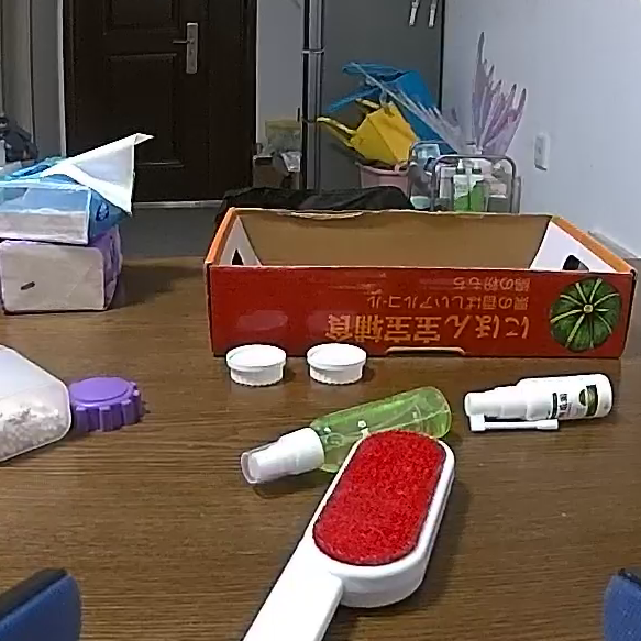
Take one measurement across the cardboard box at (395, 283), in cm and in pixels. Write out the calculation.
True span: about 32.1 cm
Endpoints: (205, 281), (632, 286)
Apparent span = sqrt((632 - 205)^2 + (286 - 281)^2) = 427 px
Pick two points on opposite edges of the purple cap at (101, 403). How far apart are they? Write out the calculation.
True span: about 4.3 cm
Endpoints: (72, 407), (140, 398)
Apparent span = sqrt((140 - 72)^2 + (407 - 398)^2) = 69 px
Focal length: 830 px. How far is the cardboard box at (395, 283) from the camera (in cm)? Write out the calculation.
Distance = focal length * true span / apparent span = 830 * 32.1 / 427 = 62.4 cm
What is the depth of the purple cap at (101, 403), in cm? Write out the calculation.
Distance = focal length * true span / apparent span = 830 * 4.3 / 69 = 51.7 cm
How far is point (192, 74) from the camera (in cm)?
465.8
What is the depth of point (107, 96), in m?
4.625
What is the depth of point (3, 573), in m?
0.356
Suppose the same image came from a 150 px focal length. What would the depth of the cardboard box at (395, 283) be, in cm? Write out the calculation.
Distance = focal length * true span / apparent span = 150 * 32.1 / 427 = 11.3 cm
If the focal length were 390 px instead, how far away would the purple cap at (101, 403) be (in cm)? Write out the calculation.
Distance = focal length * true span / apparent span = 390 * 4.3 / 69 = 24.3 cm
